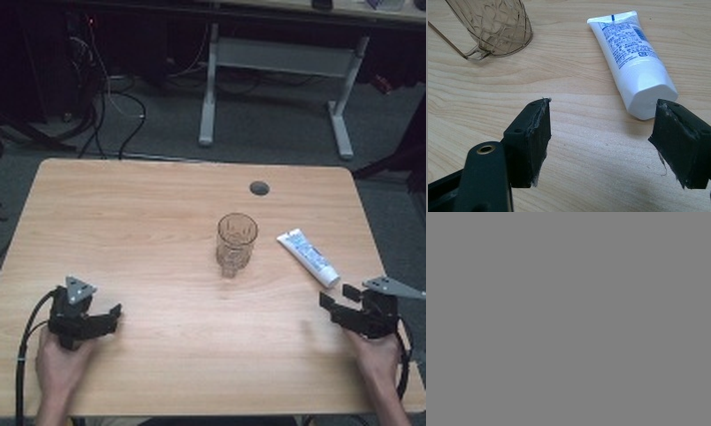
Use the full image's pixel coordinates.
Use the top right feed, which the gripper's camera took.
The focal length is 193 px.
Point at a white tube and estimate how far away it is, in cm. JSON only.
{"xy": [631, 62], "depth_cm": 14.2}
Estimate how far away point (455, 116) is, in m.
0.190
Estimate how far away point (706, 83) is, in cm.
16.9
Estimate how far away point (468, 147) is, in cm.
16.6
